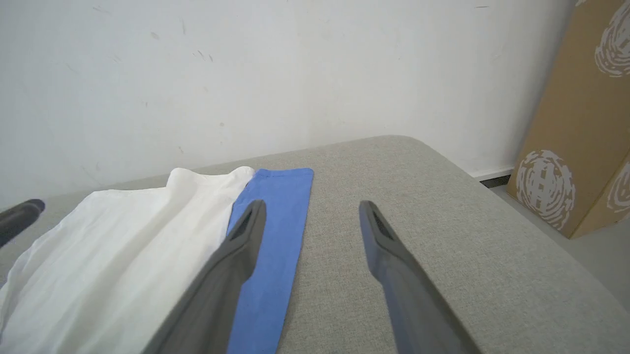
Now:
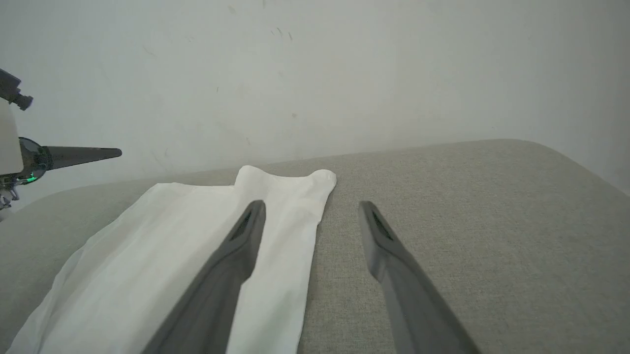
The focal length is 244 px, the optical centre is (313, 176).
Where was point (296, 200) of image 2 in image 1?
[218, 190]
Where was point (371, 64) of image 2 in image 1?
[282, 80]
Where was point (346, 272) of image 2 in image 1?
hidden
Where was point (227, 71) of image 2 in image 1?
[155, 87]
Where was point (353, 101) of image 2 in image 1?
[272, 110]
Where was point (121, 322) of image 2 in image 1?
[75, 294]
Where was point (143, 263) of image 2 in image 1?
[89, 252]
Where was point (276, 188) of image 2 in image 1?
[204, 184]
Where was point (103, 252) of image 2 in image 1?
[49, 251]
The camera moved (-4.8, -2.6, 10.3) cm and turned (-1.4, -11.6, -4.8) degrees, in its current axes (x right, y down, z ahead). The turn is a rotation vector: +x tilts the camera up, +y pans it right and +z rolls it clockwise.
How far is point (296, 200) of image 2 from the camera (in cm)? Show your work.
In image 1: (218, 190)
Lens distortion: small
Corrected for the turn = (218, 190) rotated by (1.4, 11.6, 4.8) degrees = (271, 178)
Parallax in x = 271 - 296 = -25 px
Pixels from centre = 271 - 313 = -42 px
Depth = (focal length · move right - pixels from centre · move ahead) / parallax = (244 · (-4.8) - (-42) · 10.3) / (-25) = (-1171.2 - (-432.6)) / (-25) = -738.6 / (-25) = 29.5 cm
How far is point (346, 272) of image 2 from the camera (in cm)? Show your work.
In image 1: hidden, so can't triangulate
Depth ≈ 22.0 cm
